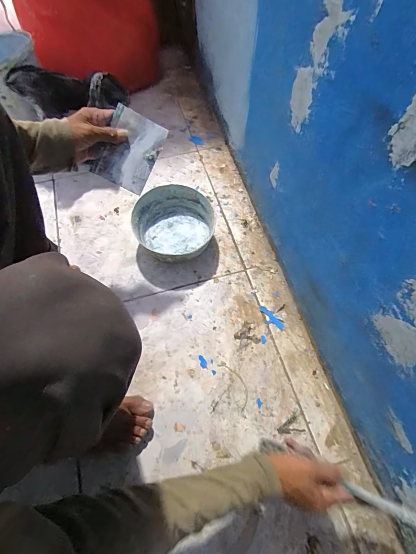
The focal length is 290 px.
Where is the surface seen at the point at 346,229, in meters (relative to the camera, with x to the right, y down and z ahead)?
(0.192, -0.065, 0.407)

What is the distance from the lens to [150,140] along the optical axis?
1.642 ft

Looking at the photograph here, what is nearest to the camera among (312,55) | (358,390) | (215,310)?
(312,55)

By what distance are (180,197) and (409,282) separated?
0.529m

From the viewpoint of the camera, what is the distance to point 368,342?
1.374ft

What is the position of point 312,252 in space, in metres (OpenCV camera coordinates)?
(0.185, -0.043, 0.517)

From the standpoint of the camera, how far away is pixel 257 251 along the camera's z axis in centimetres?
69.8

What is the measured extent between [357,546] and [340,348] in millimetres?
300

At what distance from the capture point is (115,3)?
2.675ft

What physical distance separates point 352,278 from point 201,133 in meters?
0.692

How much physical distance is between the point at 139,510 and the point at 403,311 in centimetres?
37.9

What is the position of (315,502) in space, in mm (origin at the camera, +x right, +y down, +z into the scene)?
(135, 282, 366)

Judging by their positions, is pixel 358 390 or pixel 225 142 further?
pixel 225 142

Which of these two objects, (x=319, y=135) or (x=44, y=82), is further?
(x=44, y=82)

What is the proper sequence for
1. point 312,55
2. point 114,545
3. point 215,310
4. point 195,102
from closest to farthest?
1. point 114,545
2. point 312,55
3. point 215,310
4. point 195,102

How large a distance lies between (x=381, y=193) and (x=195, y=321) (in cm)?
40.9

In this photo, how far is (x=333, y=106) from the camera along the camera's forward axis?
1.257ft

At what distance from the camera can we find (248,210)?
0.755 meters

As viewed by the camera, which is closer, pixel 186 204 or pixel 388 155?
pixel 388 155

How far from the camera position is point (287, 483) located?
14.65 inches

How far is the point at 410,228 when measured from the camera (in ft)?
1.004

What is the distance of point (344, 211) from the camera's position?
402 mm

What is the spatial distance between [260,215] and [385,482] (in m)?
0.559
